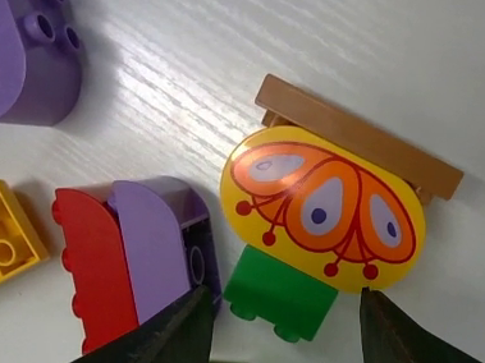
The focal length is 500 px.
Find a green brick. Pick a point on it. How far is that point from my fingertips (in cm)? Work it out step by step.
Where the fingertips would meet: pixel (285, 303), depth ~ 14.9 cm
Green brick: pixel (270, 290), depth ~ 15.5 cm
Forward = object depth - fingertip depth = 15.5 - 14.9 = 0.6 cm
Right of the fingertips ~ -0.5 cm
Down from the fingertips ~ -0.3 cm
Total distance = sqrt(forward**2 + right**2 + down**2) = sqrt(0.6**2 + (-0.5)**2 + (-0.3)**2) = 0.8 cm
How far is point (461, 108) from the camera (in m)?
0.17
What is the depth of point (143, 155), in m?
0.18
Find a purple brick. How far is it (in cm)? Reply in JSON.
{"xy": [5, 4], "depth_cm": 14.5}
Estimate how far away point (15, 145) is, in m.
0.18
